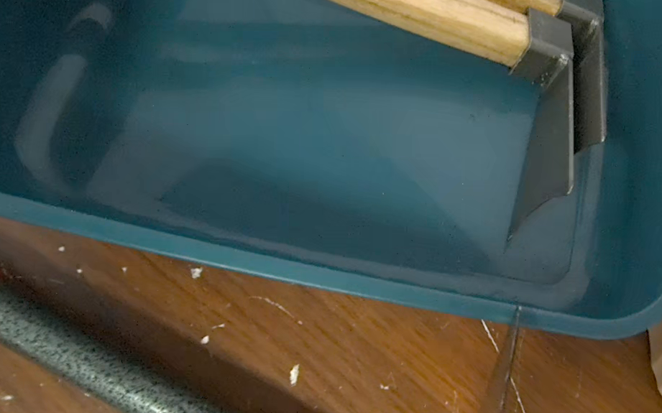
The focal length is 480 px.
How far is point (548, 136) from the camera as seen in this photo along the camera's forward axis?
0.260 meters

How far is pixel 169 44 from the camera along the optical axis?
1.090ft

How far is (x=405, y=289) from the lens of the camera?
20.0 cm

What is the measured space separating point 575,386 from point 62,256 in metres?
0.278

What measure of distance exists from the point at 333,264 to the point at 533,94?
0.548 feet

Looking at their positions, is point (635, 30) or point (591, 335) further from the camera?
point (635, 30)

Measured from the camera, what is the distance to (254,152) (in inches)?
11.97

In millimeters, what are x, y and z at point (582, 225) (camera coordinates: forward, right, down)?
(265, 152, 11)

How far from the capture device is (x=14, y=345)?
25.3cm

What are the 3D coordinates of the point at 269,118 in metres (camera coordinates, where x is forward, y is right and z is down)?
(0.311, -0.032, -0.049)

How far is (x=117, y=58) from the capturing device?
32.9 cm

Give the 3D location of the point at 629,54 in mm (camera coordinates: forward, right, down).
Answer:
(284, 196, -95)

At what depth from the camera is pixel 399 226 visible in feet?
0.917

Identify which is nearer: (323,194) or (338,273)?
(338,273)

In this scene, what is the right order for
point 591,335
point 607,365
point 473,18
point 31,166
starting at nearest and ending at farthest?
point 591,335, point 607,365, point 473,18, point 31,166

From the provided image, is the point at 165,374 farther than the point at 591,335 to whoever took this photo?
Yes

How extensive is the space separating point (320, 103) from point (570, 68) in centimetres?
15.3

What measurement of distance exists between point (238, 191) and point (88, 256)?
0.257 feet

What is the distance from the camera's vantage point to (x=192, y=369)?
10.45 inches

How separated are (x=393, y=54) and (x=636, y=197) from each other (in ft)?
0.573

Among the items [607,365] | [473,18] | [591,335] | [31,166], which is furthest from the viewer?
[31,166]

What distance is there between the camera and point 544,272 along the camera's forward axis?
0.853 feet

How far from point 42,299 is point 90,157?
0.073 meters
